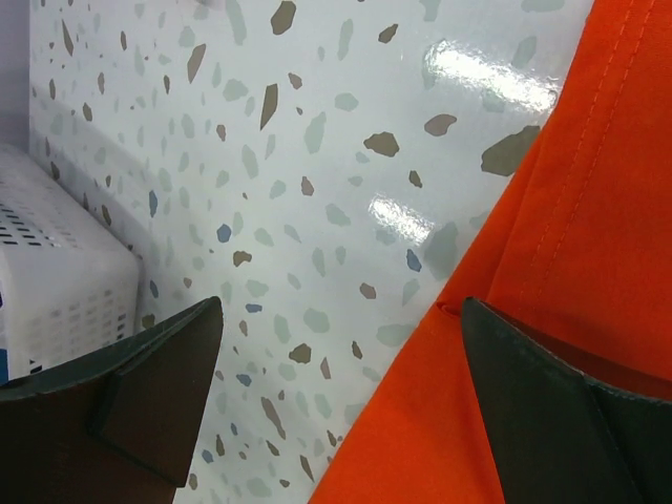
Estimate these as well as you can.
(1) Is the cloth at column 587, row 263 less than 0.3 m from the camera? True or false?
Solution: true
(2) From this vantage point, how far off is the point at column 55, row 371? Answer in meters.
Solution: 0.084 m
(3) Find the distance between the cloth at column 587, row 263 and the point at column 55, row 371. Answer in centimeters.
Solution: 15.6 cm
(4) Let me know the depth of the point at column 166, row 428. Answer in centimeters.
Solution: 10.3 cm
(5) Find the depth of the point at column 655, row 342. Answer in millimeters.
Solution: 132 mm
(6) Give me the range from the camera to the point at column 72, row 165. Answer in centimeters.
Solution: 40.1 cm
